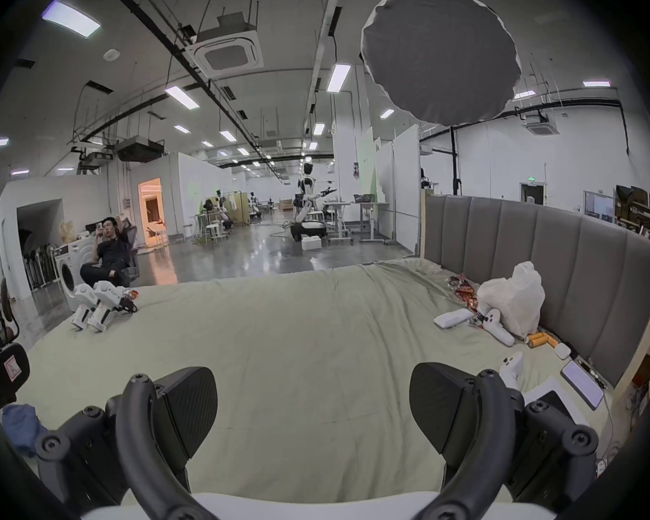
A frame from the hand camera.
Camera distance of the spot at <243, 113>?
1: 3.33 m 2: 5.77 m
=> 2
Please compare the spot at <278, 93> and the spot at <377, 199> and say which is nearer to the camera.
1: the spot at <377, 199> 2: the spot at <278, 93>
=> 1
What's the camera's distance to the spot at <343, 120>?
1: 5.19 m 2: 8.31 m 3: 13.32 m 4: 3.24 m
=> 1
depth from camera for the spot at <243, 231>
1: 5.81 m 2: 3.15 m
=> 1
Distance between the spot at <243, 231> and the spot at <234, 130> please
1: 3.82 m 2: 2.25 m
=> 1
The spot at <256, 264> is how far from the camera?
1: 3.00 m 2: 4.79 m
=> 1
